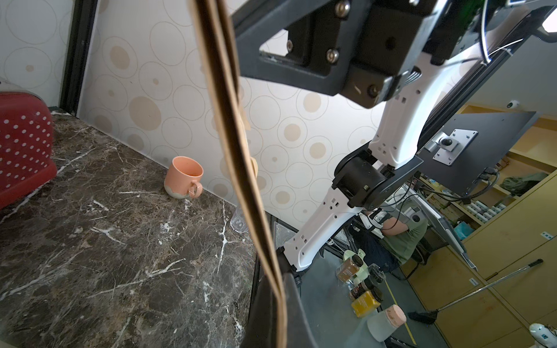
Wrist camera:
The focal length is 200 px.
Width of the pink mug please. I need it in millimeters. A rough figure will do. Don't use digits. One hundred two millimetres
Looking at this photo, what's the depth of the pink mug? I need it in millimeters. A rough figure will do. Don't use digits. Five hundred fifty millimetres
